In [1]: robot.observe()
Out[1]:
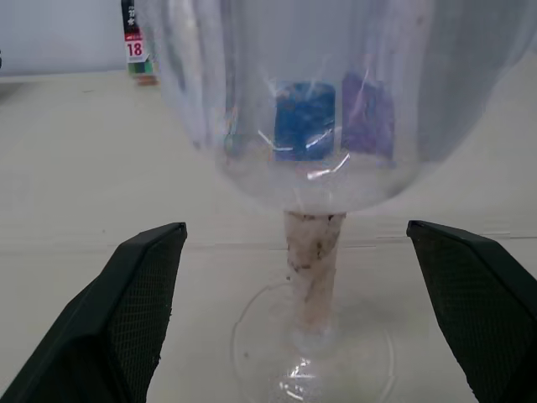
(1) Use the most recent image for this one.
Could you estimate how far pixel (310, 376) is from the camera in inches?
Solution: roughly 5.1 inches
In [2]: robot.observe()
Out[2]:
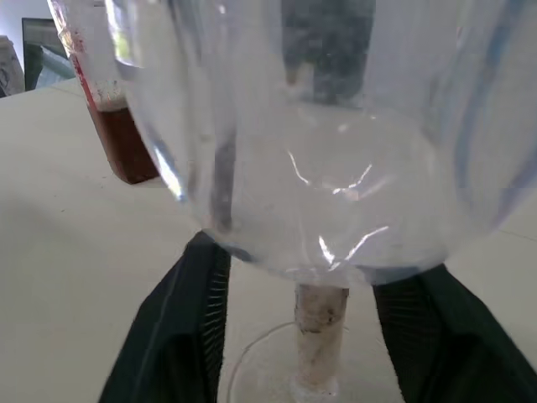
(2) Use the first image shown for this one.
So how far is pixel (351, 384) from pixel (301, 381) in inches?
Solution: roughly 0.8 inches
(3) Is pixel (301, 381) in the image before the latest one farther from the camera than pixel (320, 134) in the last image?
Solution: yes
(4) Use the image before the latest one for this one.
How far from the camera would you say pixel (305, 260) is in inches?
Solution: roughly 3.9 inches
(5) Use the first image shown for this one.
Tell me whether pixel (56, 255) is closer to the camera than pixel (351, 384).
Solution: no
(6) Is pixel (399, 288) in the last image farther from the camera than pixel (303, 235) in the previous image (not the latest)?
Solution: no
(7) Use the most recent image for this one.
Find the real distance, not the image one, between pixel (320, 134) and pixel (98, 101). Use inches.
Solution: roughly 8.3 inches
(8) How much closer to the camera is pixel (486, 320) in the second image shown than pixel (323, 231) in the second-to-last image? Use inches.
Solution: 1.0 inches
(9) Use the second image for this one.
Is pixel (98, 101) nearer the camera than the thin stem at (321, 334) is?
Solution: no
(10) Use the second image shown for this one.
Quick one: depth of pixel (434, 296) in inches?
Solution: roughly 2.6 inches
